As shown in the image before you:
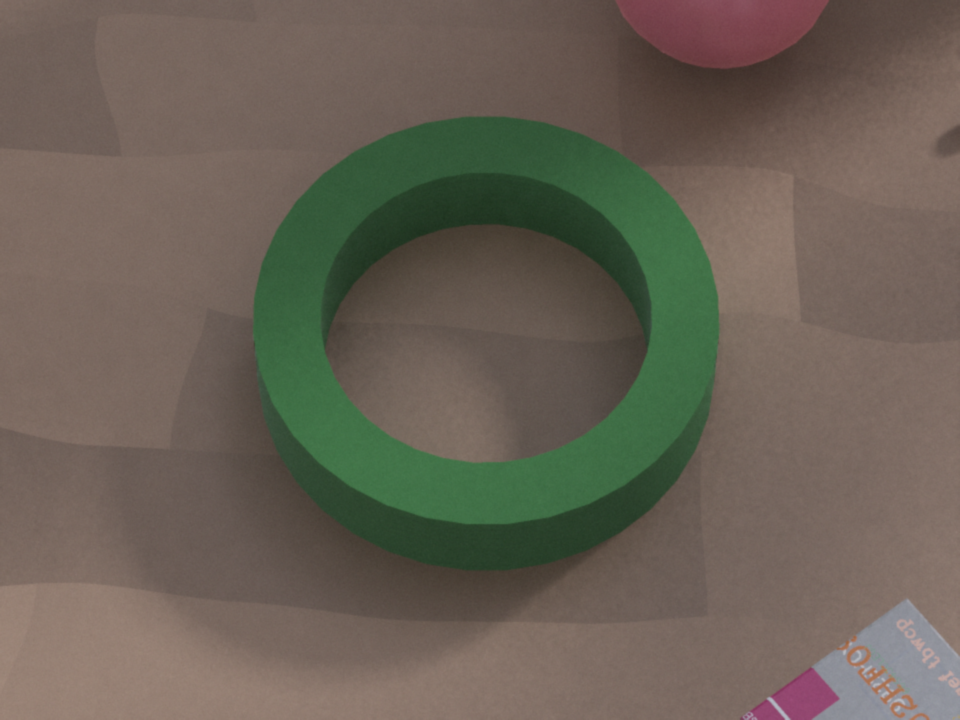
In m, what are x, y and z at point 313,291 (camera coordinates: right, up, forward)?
(-0.038, 0.016, 0.961)

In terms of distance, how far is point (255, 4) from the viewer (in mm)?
1027

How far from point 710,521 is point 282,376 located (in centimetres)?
10.4

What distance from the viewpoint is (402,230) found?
98.9 cm

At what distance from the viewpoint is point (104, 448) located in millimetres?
969

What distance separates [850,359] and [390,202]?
11.4cm

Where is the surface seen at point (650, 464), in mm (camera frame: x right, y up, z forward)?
(38, -23, 940)

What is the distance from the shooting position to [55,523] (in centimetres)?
96.0

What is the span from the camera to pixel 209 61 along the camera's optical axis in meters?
1.020

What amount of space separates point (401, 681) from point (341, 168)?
0.123 metres

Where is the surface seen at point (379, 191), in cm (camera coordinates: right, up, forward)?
(-2.3, 3.9, 97.4)

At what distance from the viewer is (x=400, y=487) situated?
93.7 cm

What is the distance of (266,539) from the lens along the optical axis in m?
0.958

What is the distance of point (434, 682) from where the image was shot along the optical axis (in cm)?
94.1

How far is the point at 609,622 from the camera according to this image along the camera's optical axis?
37.33 inches

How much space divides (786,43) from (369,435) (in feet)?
0.471

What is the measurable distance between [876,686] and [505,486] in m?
0.098

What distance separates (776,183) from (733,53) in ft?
0.115
